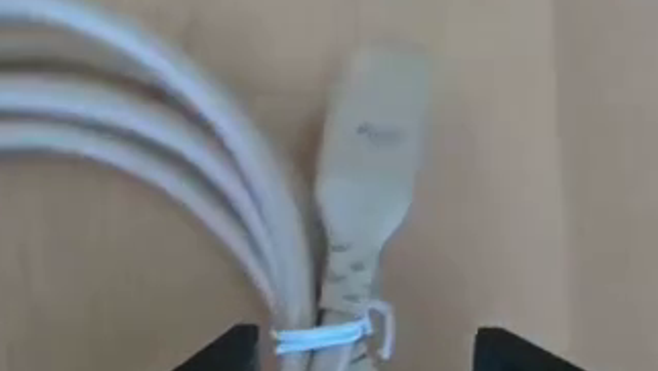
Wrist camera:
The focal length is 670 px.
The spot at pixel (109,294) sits 0.142 m from the camera.
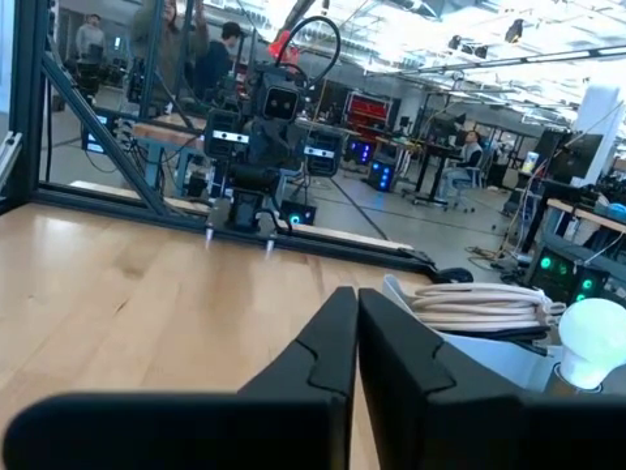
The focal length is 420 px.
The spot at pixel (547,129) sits 4.427 m from the camera.
